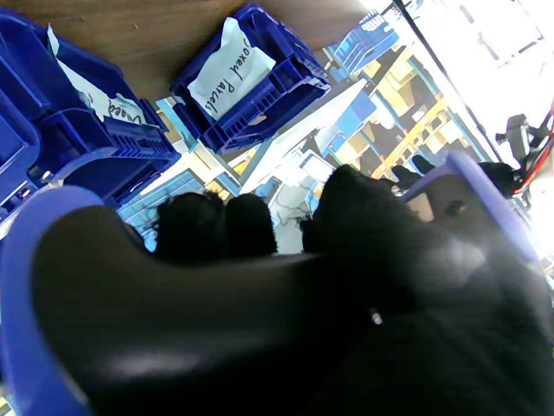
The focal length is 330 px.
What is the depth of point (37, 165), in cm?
22.7
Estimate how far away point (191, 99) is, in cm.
54.1
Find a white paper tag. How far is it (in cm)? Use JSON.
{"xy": [238, 66], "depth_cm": 49.3}
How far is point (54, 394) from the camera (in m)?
0.06
